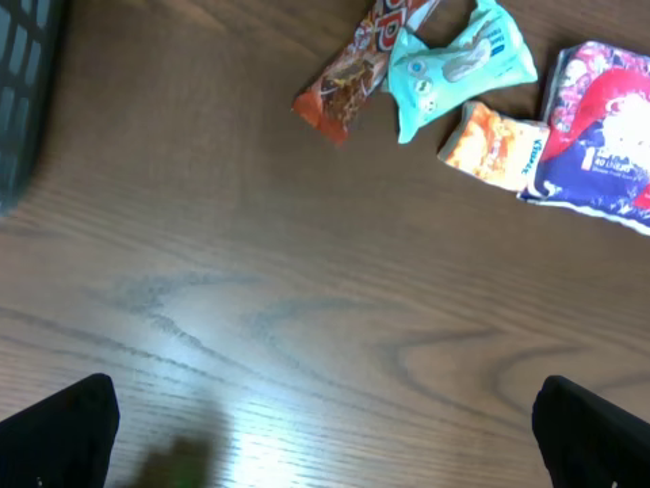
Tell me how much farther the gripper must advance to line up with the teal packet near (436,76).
269 millimeters
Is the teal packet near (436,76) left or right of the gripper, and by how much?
right by 82 millimeters
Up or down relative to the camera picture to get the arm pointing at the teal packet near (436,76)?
up
